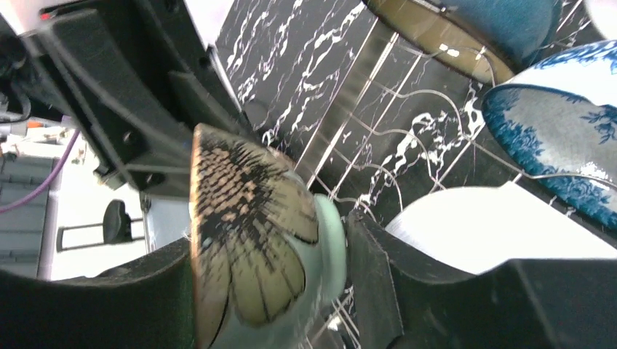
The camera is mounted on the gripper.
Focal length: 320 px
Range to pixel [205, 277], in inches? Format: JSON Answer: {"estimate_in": 3.3}
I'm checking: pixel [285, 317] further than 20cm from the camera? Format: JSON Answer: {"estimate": false}
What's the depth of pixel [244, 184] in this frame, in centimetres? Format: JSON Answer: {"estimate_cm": 11.1}
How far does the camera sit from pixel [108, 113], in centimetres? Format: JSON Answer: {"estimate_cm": 15.9}
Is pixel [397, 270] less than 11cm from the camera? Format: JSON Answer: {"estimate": true}
